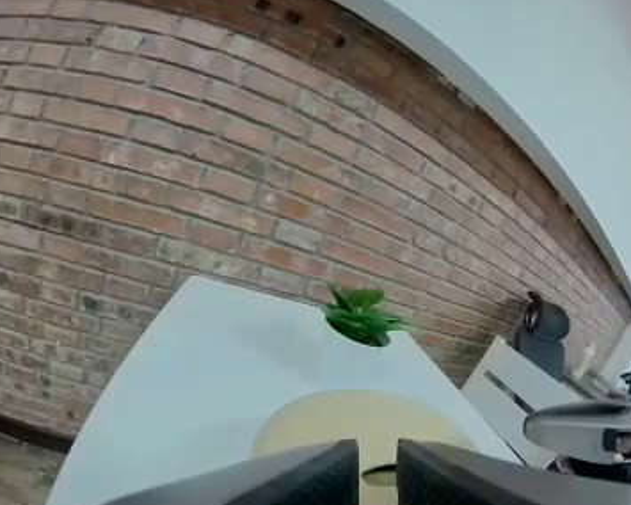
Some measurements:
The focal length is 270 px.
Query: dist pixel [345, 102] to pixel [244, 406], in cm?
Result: 64
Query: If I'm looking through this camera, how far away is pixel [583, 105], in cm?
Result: 58
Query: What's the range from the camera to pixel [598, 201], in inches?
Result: 27
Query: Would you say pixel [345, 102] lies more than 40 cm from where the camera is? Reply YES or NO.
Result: YES
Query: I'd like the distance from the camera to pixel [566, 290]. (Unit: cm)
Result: 95
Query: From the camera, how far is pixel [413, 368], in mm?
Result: 521
